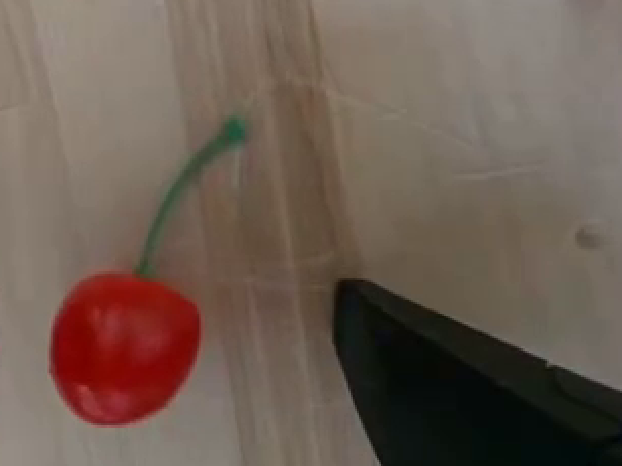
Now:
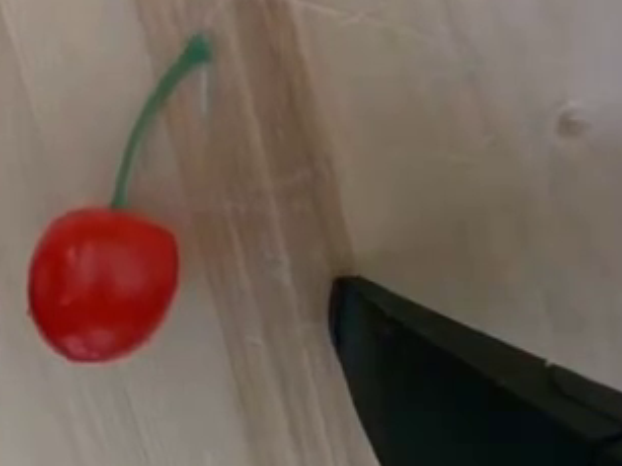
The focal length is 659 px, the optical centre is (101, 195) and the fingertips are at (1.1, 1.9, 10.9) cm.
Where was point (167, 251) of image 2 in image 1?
[190, 322]
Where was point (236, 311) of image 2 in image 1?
[248, 381]
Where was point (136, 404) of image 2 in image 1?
out of view
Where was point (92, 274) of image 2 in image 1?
[114, 339]
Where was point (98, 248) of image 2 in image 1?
[122, 313]
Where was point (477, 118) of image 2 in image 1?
[499, 221]
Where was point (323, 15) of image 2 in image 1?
[359, 109]
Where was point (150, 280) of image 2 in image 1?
[171, 349]
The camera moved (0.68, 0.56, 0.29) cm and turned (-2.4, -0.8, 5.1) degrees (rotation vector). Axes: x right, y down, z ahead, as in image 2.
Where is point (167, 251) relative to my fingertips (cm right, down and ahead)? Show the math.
In image 1: (190, 322)
Lens distortion: small
With the camera's turn undone = (190, 322) rotated by (2.4, 0.8, -5.1) degrees = (208, 285)
Parallax in x = 208 - 167 = 41 px
Pixels from centre = 208 - 101 = 107 px
Depth = (focal length * move right - pixels from centre * move ahead) / parallax = (659 * 0.68 - 107 * 0.29) / 41 = (448.12 - 31.03) / 41 = 417.09 / 41 = 10.2 cm
Right of the camera = (x - centre x) * depth / focal length = (167 - 101) * 10.2 / 659 = 1.0 cm
Down from the camera = (y - centre y) * depth / focal length = (251 - 195) * 10.2 / 659 = 0.9 cm
Offset = (right, down, depth) - fingertips = (1.0, 0.9, 10.2) - (1.1, 1.9, 10.9) = (-0.1, -1.0, -0.7) cm
Is that point where the fingertips would close? maybe
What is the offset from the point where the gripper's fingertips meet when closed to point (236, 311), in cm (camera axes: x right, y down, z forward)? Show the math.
In image 1: (248, 381)
Lens distortion: small
With the camera's turn undone = (248, 381) rotated by (2.4, 0.8, -5.1) degrees = (271, 338)
Parallax in x = 271 - 236 = 35 px
Pixels from centre = 271 - 101 = 170 px
Depth = (focal length * move right - pixels from centre * move ahead) / parallax = (659 * 0.68 - 170 * 0.29) / 35 = (448.12 - 49.3) / 35 = 398.82 / 35 = 11.4 cm
Right of the camera = (x - centre x) * depth / focal length = (236 - 101) * 11.4 / 659 = 2.3 cm
Down from the camera = (y - centre y) * depth / focal length = (311 - 195) * 11.4 / 659 = 2.0 cm
Offset = (right, down, depth) - fingertips = (2.3, 2.0, 11.4) - (1.1, 1.9, 10.9) = (1.2, 0.1, 0.5) cm
Is that point where the fingertips would close? yes
